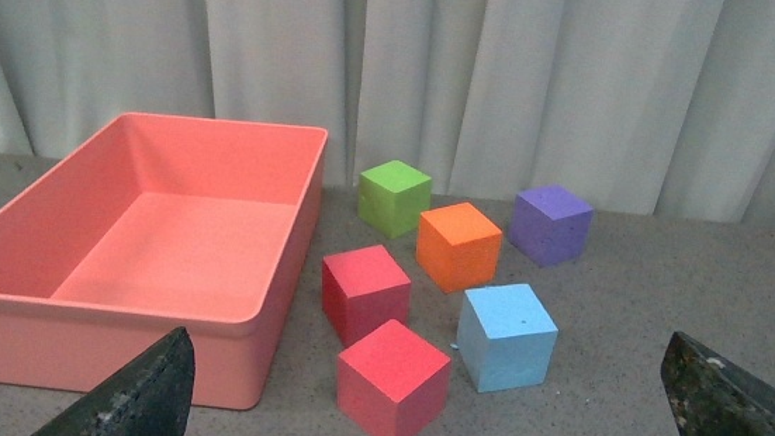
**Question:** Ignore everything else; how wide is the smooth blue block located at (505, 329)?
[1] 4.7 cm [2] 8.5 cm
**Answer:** [2]

